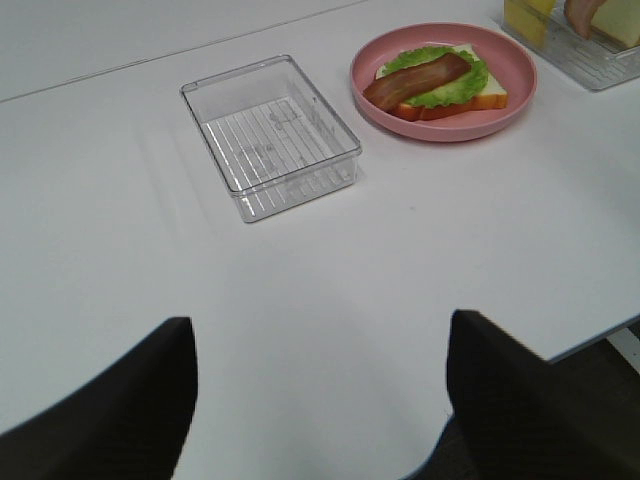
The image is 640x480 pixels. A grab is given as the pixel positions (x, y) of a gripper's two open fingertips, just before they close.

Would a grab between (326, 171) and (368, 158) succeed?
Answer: No

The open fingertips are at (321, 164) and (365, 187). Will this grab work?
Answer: Yes

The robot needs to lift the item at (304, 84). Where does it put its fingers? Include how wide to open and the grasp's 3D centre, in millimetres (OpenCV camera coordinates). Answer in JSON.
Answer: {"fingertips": [[195, 159], [224, 154]], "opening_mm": 31, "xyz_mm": [-114, -64, 520]}

